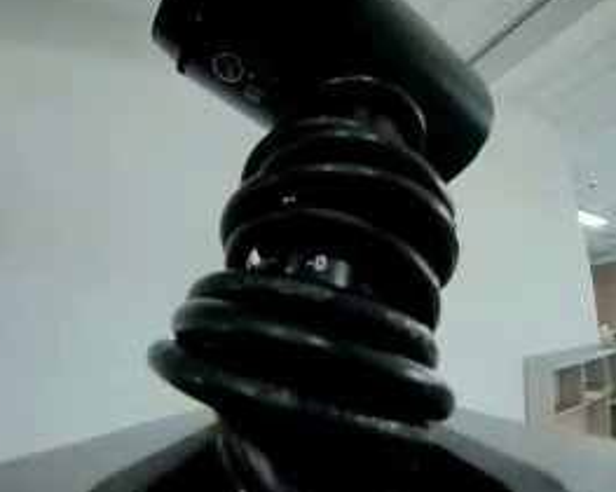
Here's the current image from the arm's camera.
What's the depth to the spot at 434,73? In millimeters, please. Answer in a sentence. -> It's about 118 millimetres away.
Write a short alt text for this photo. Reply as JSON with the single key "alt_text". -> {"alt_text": "Close-up of a black hair dryer with its cord coiled around the handle, in a room with pale walls"}
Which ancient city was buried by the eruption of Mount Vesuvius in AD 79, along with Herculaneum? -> Pompeii was buried by that eruption.
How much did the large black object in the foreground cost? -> Can't tell from the photo
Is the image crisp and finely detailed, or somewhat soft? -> Somewhat soft
